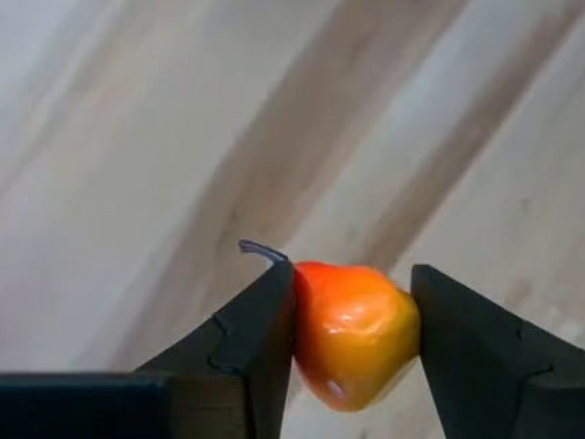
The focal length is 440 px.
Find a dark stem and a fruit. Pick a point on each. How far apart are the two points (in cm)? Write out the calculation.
Dark stem: at (250, 246), depth: about 19.1 cm
Fruit: at (358, 316), depth: about 9.1 cm
Difference across the image: about 3.7 cm
Depth difference = 19.1 - 9.1 = 10.0 cm
Distance = sqrt(difference across the image^2 + depth difference^2) = sqrt(3.7^2 + 10.0^2) = 10.7 cm
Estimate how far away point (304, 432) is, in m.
0.20
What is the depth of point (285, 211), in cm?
19.1
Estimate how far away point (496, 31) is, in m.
0.19
